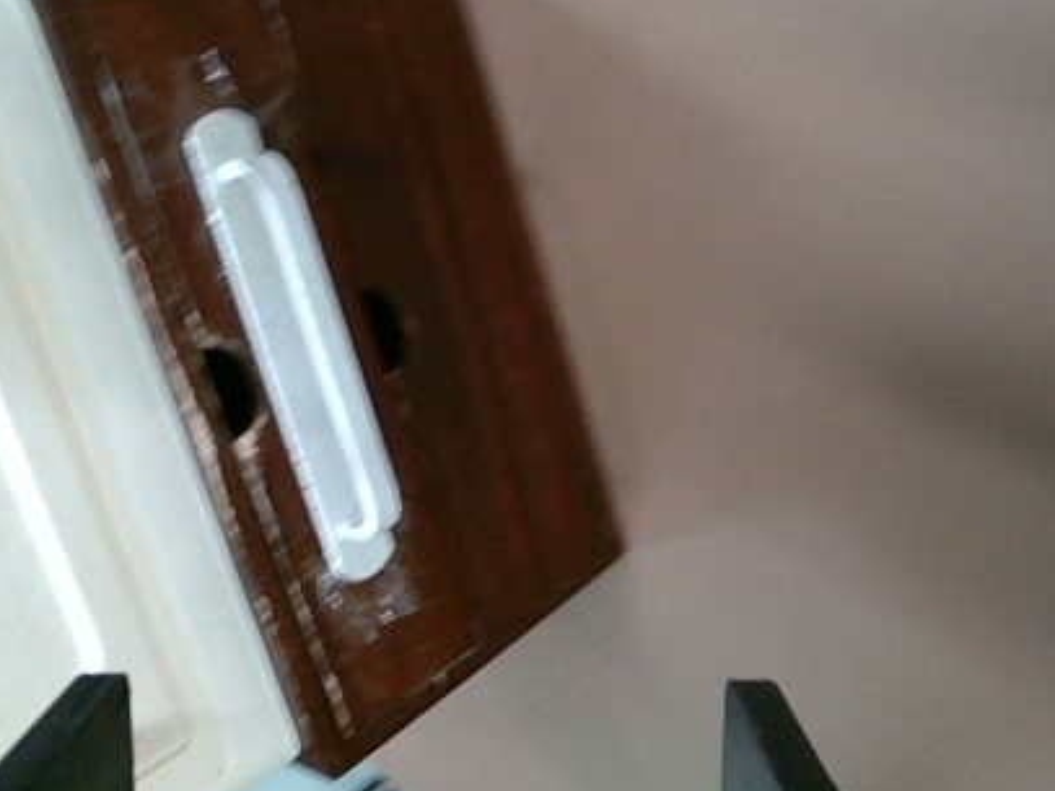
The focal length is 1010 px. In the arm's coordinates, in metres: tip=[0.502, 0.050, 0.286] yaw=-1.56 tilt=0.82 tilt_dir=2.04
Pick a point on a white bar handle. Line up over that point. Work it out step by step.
White bar handle: pixel (294, 343)
Going straight down, the gripper lands at: (1041, 171)
Offset right in the image ≈ -0.228 m
Offset up in the image ≈ -0.090 m
Image right, in the arm's axes = (cos(yaw), sin(yaw)) = (cos(-1.56), sin(-1.56)) = (0.011, -1.000)
Image up, in the arm's axes = (-sin(yaw), cos(yaw)) = (1.000, 0.011)
Move = offset right · image right + offset up · image up = -0.228 · (0.011, -1.000) + (-0.090) · (1.000, 0.011) = (-0.093, 0.227) m
Target = tip + move = (0.502, 0.050) + (-0.093, 0.227) = (0.409, 0.277) m
Distance to move = √((-0.093)² + 0.227²) = 0.245 m
Lined up before the move (within 0.02 m)? 0.245 ≥ 0.02, so no
